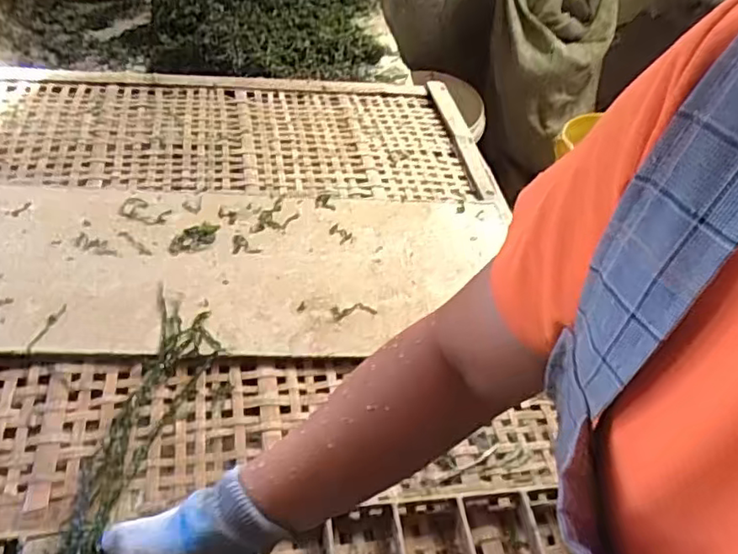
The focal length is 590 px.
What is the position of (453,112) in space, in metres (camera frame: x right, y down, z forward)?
(0.146, -0.287, 1.028)

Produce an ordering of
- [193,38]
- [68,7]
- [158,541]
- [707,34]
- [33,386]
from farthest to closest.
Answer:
1. [68,7]
2. [193,38]
3. [33,386]
4. [158,541]
5. [707,34]

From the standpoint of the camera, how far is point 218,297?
2.111 feet

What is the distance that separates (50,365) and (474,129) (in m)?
1.28

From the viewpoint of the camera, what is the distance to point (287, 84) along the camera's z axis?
1.00 m

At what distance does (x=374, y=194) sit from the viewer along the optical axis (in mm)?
817

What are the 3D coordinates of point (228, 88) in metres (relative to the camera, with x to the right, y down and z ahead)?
(-0.230, -0.308, 0.932)

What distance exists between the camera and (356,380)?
0.41 metres

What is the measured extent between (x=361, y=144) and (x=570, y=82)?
88.9 centimetres

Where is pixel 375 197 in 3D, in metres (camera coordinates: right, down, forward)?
(0.008, -0.110, 0.812)

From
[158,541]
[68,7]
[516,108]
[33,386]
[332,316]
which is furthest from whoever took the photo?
[516,108]

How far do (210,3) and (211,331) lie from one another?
0.80 metres

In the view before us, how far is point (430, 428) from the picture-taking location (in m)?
0.40

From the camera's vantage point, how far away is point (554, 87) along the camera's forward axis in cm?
155.0

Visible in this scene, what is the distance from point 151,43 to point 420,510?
102.5cm

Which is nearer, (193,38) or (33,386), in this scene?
(33,386)

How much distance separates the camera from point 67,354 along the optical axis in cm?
57.0

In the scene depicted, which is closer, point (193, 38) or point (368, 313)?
point (368, 313)

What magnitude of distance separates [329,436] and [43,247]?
44.4 cm

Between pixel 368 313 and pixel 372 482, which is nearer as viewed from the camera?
pixel 372 482

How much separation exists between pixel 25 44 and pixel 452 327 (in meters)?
1.21

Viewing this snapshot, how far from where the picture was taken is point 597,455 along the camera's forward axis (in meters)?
0.28

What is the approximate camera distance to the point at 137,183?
2.403ft
